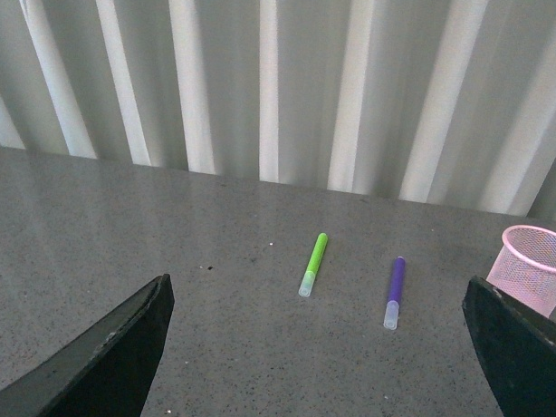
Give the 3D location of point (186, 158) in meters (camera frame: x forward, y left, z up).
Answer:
(0.812, 0.205, 0.112)

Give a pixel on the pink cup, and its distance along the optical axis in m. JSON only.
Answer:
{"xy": [536, 268], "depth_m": 0.397}

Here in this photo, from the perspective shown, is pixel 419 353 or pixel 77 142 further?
pixel 77 142

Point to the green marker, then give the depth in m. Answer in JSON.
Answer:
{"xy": [312, 264], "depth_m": 0.515}

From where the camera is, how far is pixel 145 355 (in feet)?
0.276

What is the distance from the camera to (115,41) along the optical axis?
0.663 meters

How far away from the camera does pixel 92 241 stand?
0.563 metres

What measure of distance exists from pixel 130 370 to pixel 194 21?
2.129 ft

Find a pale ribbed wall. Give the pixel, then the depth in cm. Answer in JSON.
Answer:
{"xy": [264, 82], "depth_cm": 64.3}

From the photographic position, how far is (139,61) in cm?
69.4

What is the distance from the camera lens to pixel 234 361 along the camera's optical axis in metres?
0.385

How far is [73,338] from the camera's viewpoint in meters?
0.406

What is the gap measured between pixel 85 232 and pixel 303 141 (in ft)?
1.379

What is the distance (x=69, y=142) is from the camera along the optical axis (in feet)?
2.734

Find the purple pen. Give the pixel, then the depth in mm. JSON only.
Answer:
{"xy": [393, 292], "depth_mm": 473}

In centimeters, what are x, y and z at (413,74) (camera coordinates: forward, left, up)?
(61.6, -23.2, 22.8)

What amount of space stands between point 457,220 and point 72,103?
807 millimetres

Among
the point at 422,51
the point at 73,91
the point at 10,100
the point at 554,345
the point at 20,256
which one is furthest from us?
the point at 10,100

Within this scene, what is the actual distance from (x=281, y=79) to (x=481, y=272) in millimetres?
447

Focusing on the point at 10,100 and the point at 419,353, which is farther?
the point at 10,100

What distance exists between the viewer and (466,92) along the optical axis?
58.1 cm
